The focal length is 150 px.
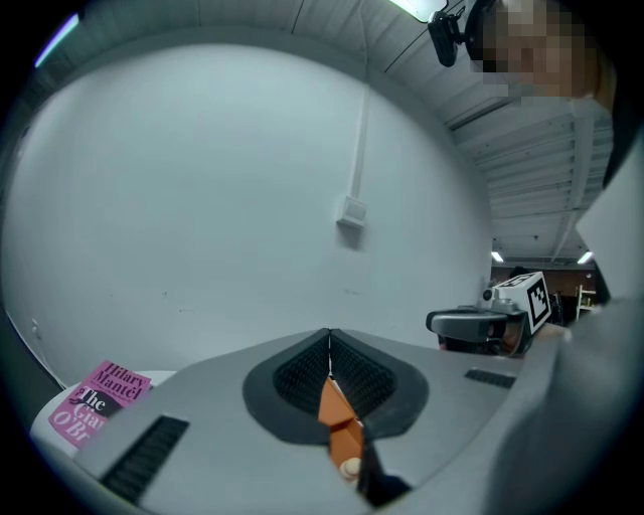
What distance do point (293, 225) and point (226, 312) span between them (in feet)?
1.058

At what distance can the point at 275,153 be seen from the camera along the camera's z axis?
424mm

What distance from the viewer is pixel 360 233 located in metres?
0.533

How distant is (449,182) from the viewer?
0.808m

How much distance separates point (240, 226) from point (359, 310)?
0.483 m

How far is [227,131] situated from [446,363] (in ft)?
2.188

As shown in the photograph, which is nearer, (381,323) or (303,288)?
(303,288)

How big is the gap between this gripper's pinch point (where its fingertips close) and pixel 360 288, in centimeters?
44.7

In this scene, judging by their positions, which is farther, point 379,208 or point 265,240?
point 379,208

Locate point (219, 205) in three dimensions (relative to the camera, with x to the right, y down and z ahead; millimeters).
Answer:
(-297, -144, 372)

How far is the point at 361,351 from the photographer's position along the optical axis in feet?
0.240

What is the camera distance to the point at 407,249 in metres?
0.622

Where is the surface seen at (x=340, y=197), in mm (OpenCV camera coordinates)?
(57, -203, 505)

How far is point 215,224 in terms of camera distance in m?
0.369

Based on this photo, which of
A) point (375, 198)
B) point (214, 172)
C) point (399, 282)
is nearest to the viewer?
point (214, 172)

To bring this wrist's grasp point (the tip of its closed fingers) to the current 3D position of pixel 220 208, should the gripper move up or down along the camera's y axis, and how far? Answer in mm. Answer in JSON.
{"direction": "up", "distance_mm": 188}

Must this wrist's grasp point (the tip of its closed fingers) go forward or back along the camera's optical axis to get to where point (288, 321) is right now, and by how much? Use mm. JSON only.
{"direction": "forward", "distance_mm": 331}

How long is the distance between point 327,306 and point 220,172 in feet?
1.765

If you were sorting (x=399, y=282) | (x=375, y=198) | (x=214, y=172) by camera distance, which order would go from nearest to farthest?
(x=214, y=172) → (x=375, y=198) → (x=399, y=282)

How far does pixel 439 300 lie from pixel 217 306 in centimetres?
103.9

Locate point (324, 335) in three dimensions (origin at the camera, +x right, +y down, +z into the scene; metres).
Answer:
(0.000, 0.058, 0.104)

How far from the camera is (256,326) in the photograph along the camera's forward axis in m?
0.406

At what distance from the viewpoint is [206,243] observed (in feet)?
1.185

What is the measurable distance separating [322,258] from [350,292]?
0.524 ft

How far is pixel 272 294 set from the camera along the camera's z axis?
426 mm

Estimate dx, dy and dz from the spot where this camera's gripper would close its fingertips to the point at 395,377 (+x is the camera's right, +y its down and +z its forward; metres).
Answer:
(0.019, -0.007, -0.065)
